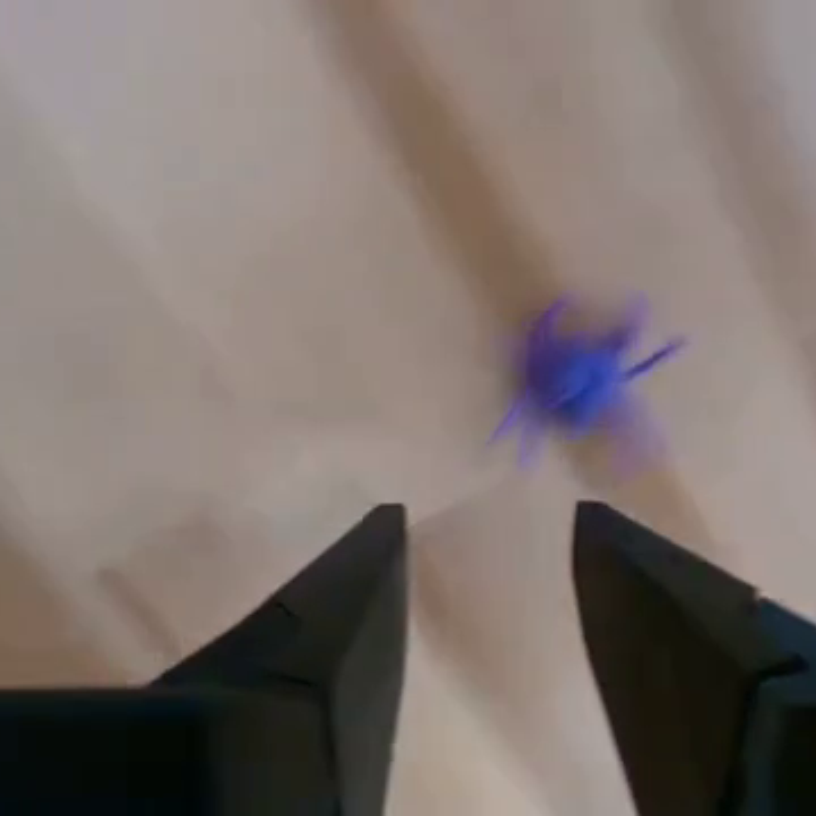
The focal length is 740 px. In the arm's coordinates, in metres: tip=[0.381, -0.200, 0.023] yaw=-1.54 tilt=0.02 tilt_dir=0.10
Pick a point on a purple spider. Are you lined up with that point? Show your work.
Purple spider: pixel (576, 375)
Spot straight below the gripper: (487, 461)
Offset right in the picture: about 0.016 m
Offset up in the picture: about 0.017 m
Picture right, in the arm's axes = (cos(yaw), sin(yaw)) = (cos(-1.54), sin(-1.54)) = (0.031, -1.000)
Picture up, in the arm's axes = (-sin(yaw), cos(yaw)) = (1.000, 0.031)
Move = offset right * picture right + offset up * picture up = 0.016 * (0.031, -1.000) + 0.017 * (1.000, 0.031) = (0.017, -0.015) m
New position = tip + move = (0.381, -0.200) + (0.017, -0.015) = (0.398, -0.215) m
Distance to move = sqrt(0.017^2 + (-0.015)^2) = 0.023 m
Lined up (within 0.02 m)? 0.023 >= 0.02, so no
